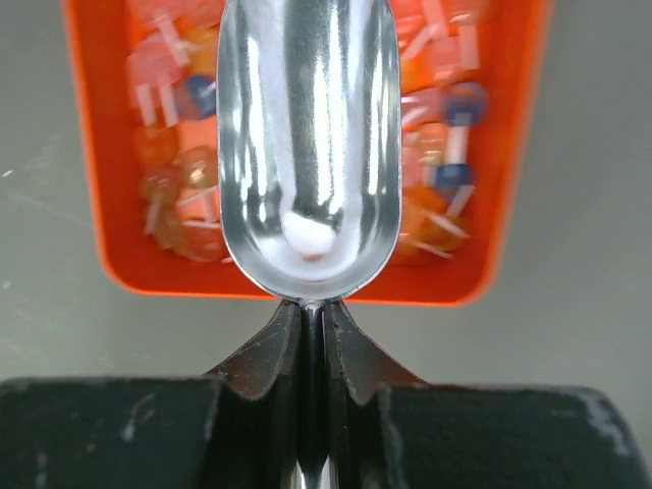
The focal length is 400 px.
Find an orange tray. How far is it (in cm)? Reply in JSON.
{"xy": [512, 40], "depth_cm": 17.3}
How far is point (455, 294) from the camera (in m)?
0.203
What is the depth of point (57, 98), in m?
0.215
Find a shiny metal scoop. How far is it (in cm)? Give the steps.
Location: (309, 87)
Edges: (219, 150), (399, 150)
Apparent size = 399 − 219 = 180 px
Real size ≈ 5.6 cm
Depth = focal length × real size ÷ apparent size = 400 × 5.6 ÷ 180 = 12.4 cm
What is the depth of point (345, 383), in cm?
6.9
